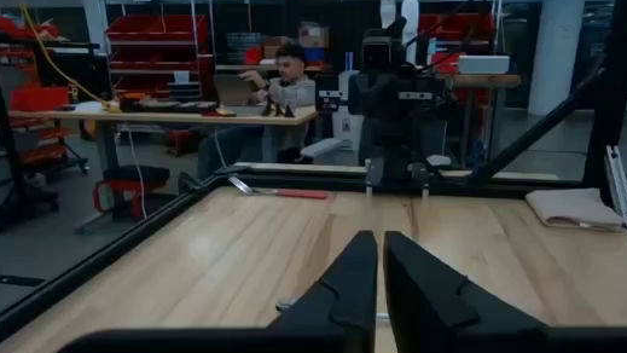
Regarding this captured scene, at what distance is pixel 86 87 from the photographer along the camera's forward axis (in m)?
2.958

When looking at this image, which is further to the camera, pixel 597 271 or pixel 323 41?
pixel 323 41

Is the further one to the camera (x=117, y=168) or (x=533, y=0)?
(x=533, y=0)

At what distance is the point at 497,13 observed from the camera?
3580 mm

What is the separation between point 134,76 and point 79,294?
171.54 inches

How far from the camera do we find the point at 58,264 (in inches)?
88.76

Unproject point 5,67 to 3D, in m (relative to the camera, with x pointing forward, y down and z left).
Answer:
(2.641, -0.689, 1.940)

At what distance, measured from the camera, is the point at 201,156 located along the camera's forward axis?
287.8 centimetres

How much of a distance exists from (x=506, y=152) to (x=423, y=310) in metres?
0.718

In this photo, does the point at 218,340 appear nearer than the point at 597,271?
Yes

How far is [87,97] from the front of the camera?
2.771 meters

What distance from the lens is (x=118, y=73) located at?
4.291 metres

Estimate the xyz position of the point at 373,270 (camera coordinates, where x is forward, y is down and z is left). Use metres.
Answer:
(0.080, 0.019, -0.013)

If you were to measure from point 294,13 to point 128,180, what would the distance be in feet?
8.774

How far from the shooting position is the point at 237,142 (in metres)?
2.804

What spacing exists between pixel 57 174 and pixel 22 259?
5.831ft

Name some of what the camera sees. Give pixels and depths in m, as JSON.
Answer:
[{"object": "red-handled fork", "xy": [278, 191], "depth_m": 0.781}]

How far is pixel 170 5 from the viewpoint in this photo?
4.613 m
